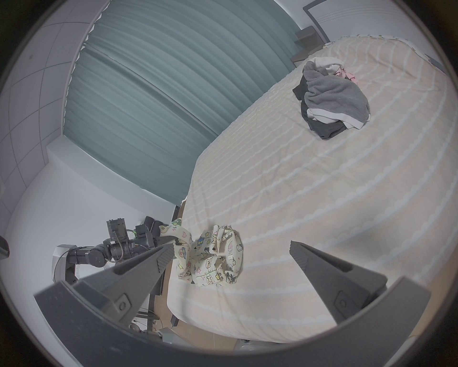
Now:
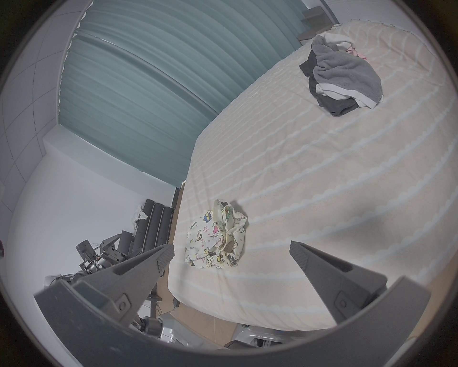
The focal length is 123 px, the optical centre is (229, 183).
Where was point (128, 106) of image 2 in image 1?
[132, 125]
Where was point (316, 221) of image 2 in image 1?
[308, 239]
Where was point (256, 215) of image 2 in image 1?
[253, 235]
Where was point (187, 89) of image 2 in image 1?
[189, 111]
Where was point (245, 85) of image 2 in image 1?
[243, 108]
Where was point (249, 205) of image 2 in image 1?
[246, 225]
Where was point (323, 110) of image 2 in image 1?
[314, 133]
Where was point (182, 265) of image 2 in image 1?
[182, 284]
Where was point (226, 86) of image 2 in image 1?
[225, 109]
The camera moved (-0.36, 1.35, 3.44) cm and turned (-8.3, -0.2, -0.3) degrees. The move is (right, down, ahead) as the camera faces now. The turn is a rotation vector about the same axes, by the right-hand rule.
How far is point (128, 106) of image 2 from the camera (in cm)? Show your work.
Same point in image 1: (132, 125)
Lens distortion: too large to triangulate
Estimated depth ≈ 115.9 cm
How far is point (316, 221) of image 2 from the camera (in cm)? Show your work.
Same point in image 1: (308, 239)
Lens distortion: too large to triangulate
Estimated depth ≈ 22.7 cm
